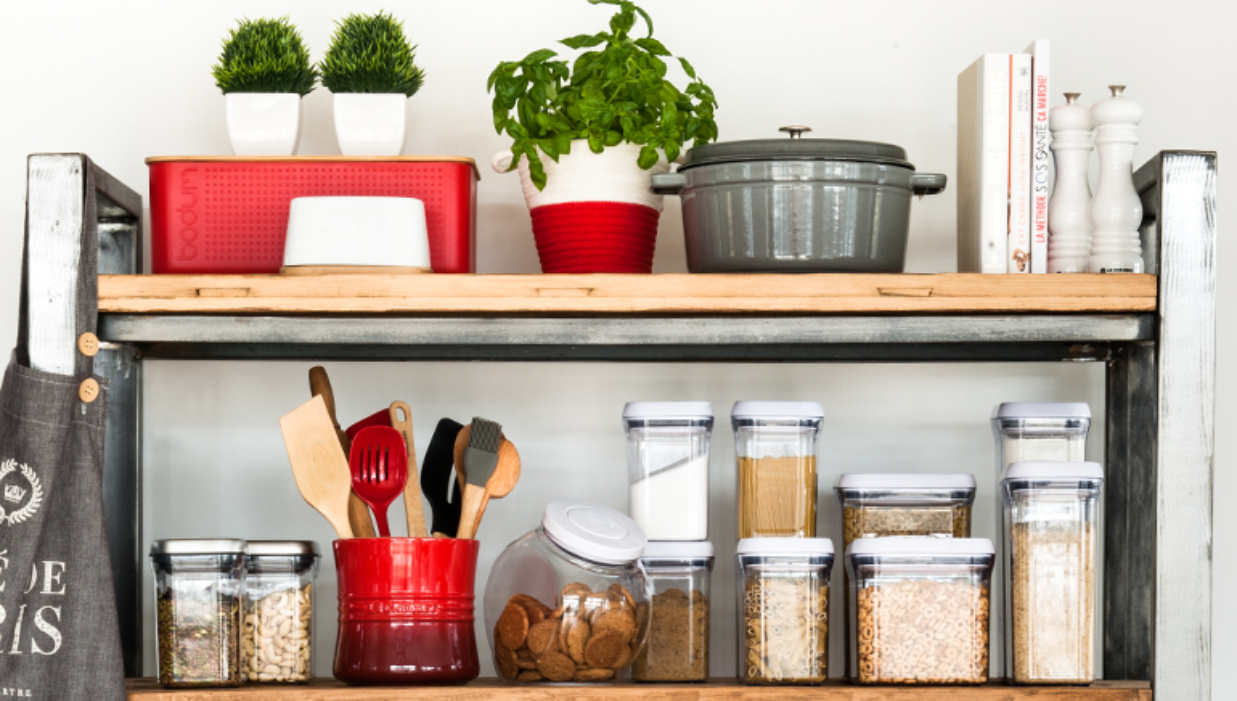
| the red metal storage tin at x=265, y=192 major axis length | 36 centimetres |
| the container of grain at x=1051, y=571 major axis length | 23 centimetres |
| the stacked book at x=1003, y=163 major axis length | 24 centimetres |
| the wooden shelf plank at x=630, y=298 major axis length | 112 centimetres |
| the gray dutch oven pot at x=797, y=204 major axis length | 31 centimetres |
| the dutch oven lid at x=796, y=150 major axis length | 23 centimetres |
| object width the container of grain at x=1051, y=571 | 10 centimetres |
